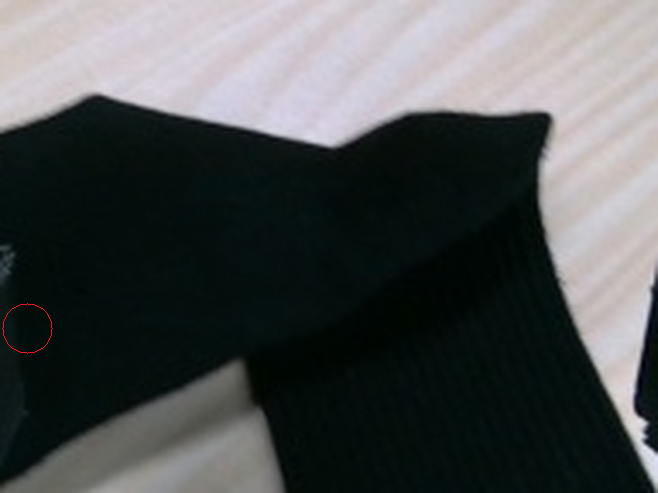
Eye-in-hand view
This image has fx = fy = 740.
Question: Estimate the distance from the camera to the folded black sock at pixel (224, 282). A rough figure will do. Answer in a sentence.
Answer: That's 0.16 m.

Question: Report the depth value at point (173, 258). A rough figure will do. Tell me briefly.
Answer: Approximately 0.16 m.

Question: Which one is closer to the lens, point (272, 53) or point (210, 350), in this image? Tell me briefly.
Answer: Point (210, 350), I think.

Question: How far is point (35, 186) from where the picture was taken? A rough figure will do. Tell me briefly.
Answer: Roughly 0.16 m from the viewpoint.

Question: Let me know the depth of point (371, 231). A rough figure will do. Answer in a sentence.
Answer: I'd say 0.17 m.

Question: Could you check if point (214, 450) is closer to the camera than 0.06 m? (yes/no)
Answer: no

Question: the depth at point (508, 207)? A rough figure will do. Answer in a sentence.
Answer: It's 0.17 m away.

